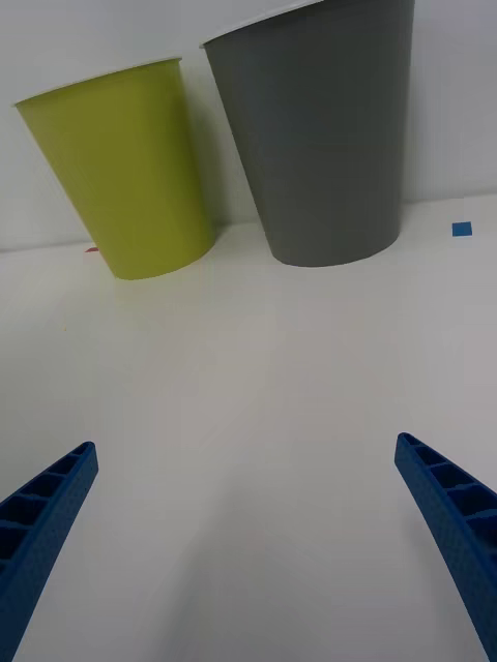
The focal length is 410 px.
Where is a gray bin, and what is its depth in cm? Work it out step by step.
Location: (318, 120)
Opposite edges: (303, 7), (382, 248)
Size in pixels = √((382 − 303)² + (248 − 7)²) = 254 px
Physical size ≈ 23.8 cm
Depth = focal length × physical size / size in pixels = 410 × 23.8 / 254 = 38.4 cm
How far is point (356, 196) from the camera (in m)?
0.406
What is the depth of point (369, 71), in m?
0.345
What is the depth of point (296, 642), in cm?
17.1
